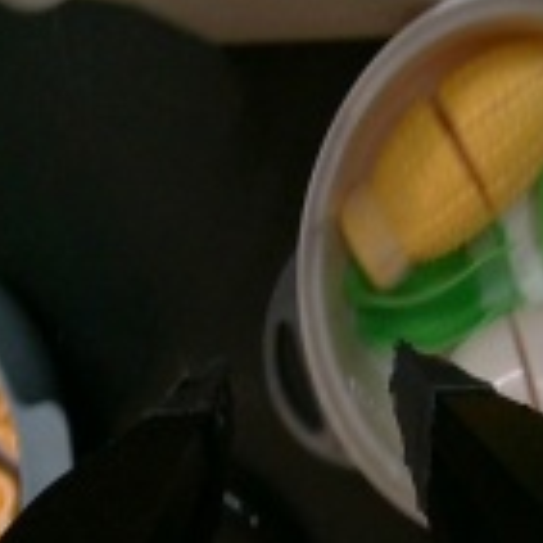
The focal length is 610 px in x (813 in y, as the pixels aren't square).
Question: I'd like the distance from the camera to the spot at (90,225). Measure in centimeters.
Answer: About 28.4 centimeters.

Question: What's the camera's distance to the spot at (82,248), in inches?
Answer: The spot at (82,248) sits about 11.3 inches away.

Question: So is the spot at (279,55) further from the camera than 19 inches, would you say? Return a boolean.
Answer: false

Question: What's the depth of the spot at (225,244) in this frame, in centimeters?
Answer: About 26.2 centimeters from the camera.

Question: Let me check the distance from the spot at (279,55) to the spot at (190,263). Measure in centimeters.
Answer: I get 7.6 centimeters.

